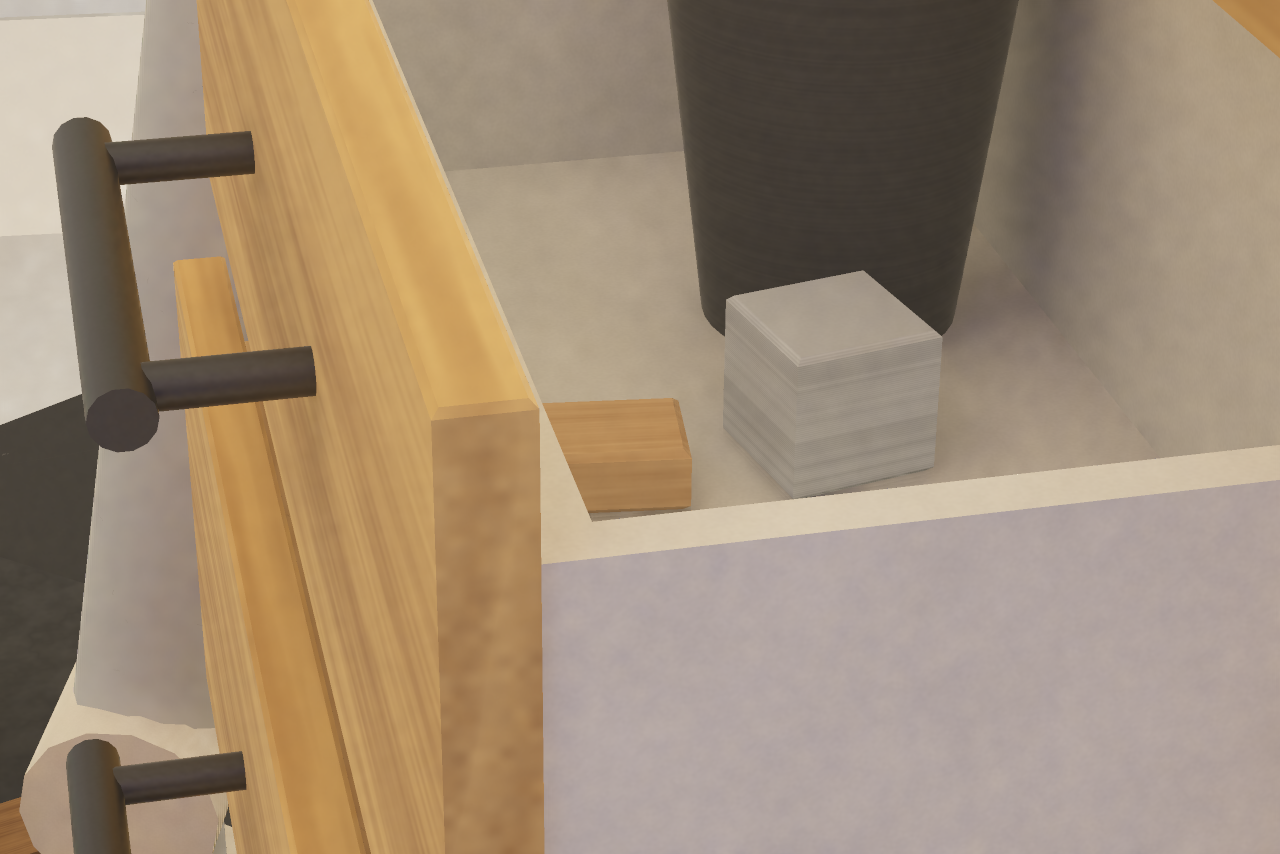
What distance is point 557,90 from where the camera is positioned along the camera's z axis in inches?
25.37

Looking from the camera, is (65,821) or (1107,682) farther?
(65,821)

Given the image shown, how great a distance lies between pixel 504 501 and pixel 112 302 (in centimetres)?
15.3

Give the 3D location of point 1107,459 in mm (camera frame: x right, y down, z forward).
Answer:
(88, 6, 532)

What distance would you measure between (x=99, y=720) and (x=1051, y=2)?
52.1 centimetres

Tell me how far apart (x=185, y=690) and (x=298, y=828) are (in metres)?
0.518

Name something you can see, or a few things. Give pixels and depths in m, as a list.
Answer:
- block [625,453]: 0.507 m

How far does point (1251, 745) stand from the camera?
35.7 centimetres

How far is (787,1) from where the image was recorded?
52.1cm

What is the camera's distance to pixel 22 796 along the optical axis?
978 mm

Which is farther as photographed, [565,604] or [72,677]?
[72,677]

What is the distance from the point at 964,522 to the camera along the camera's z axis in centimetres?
33.0

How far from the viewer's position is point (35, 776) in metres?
0.974

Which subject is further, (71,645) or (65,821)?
(71,645)

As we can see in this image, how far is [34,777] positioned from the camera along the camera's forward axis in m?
0.974

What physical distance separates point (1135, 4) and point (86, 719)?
56.2 cm

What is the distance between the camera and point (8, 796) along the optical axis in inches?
45.11

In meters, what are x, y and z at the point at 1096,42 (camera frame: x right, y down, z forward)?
(0.088, -0.074, 0.543)
